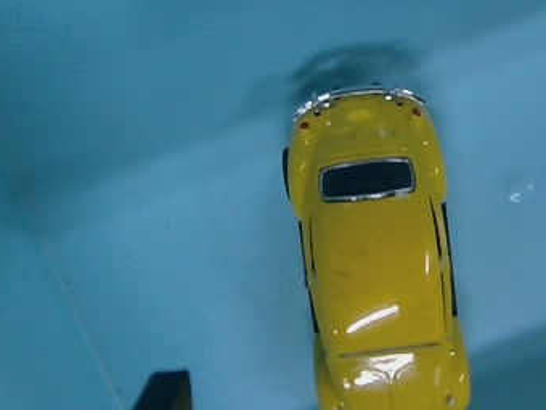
[request] Does the yellow beetle car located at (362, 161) lie closer than 9 cm to the tips of the claw? (Y/N)
[reply] Y.
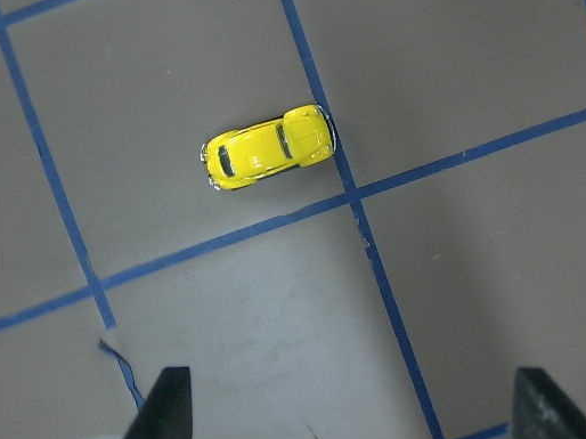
[request] Does the yellow beetle car lie closer than 13 cm to the tips of the claw? (Y/N)
[reply] N.
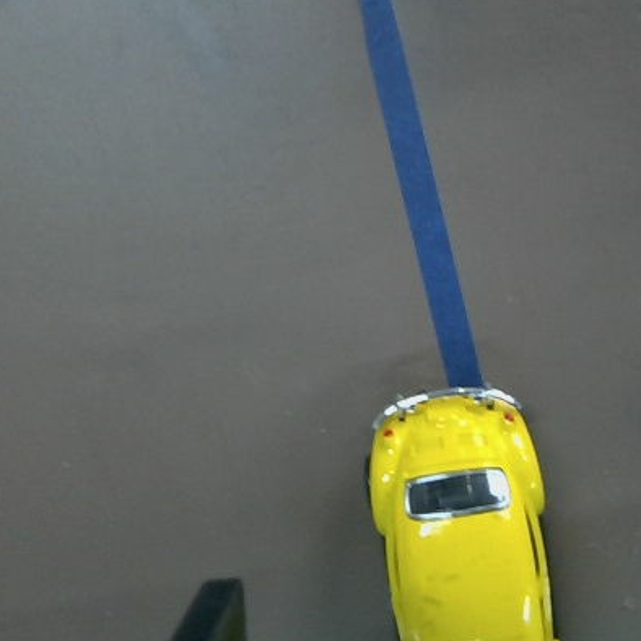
[request] Does the yellow beetle car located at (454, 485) lie closer than 2 cm to the tips of the claw? (Y/N)
[reply] N.
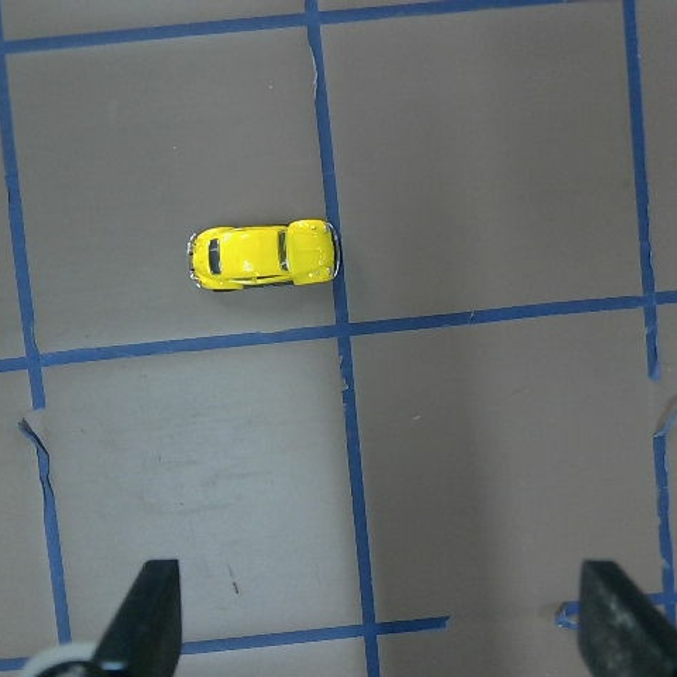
[request] Does the yellow beetle car lie closer than 22 cm to the tips of the claw? (Y/N)
[reply] N.
